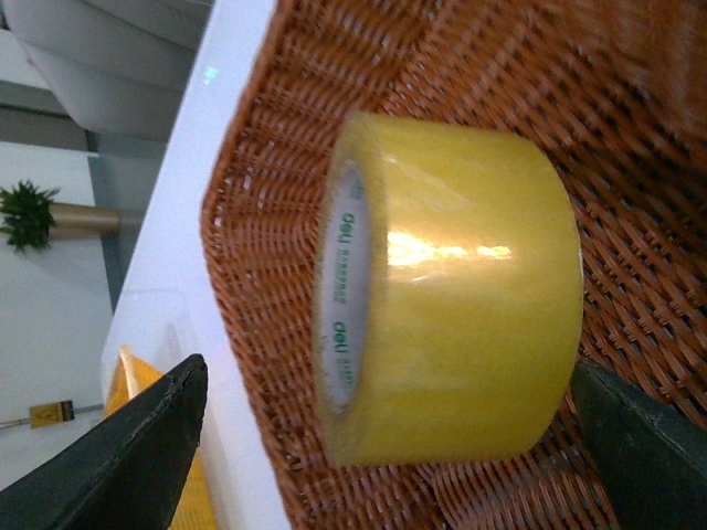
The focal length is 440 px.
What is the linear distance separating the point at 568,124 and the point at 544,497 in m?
0.138

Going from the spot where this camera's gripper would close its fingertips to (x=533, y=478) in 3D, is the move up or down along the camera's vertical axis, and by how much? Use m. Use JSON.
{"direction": "down", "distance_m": 0.058}

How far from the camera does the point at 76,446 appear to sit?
0.226 ft

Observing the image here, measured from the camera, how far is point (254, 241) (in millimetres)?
271

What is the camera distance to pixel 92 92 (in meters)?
1.004

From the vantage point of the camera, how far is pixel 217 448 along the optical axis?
421 mm

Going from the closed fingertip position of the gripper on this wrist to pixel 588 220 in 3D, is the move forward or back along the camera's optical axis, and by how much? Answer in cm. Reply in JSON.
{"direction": "forward", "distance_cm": 5.0}

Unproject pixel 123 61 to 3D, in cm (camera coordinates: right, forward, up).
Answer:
(-53.4, 101.0, 48.4)

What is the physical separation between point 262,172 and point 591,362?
0.675 ft

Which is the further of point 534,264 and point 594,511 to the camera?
point 594,511

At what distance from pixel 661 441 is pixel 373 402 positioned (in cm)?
5.2

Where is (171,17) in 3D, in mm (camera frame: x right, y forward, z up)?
(-389, 931, 541)

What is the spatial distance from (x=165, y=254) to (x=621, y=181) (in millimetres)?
510

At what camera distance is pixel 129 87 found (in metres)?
1.045

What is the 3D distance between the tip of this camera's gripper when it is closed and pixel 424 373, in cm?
1.1

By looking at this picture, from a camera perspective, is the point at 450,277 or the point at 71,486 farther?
the point at 450,277

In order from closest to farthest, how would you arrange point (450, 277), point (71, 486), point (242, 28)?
point (71, 486) < point (450, 277) < point (242, 28)

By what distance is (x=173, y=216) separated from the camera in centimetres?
51.5

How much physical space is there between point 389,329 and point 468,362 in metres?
0.018

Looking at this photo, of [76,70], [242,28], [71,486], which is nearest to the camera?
[71,486]

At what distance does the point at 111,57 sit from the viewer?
3.267 feet

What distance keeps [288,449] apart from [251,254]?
0.381ft

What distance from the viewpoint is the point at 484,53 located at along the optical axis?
0.180 meters

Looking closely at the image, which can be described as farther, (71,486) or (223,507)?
(223,507)

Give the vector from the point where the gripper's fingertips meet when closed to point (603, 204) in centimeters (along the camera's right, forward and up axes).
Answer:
(7.6, 4.7, 4.4)

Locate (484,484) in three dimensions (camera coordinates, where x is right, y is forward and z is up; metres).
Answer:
(0.055, 0.183, -0.090)

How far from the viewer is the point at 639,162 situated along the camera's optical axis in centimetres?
13.8
